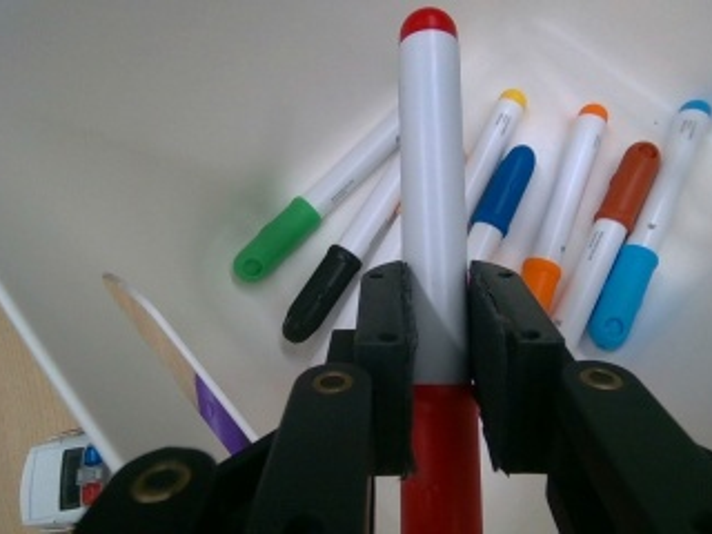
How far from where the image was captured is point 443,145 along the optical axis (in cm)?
10.7

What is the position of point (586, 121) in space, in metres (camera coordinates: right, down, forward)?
(0.117, -0.074, 0.236)

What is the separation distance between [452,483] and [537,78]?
0.775 feet

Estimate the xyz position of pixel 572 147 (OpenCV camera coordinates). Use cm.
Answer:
(10.9, -6.0, 23.4)

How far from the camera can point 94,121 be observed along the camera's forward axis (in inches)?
6.00

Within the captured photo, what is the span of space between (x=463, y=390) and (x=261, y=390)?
0.14 metres

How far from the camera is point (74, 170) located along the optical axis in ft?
0.48

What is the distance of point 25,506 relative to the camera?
185 mm

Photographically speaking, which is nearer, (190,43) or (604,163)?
(190,43)

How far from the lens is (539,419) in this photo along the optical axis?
0.241 feet

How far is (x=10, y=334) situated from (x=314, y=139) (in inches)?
7.03

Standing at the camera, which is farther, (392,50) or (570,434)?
(392,50)

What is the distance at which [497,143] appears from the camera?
23.2cm

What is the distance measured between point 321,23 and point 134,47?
74 millimetres

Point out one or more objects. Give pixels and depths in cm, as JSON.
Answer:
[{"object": "markers", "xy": [497, 201], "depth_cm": 22.1}]

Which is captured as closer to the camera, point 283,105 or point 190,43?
point 190,43

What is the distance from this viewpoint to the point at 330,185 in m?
0.24

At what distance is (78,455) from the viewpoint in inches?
7.41
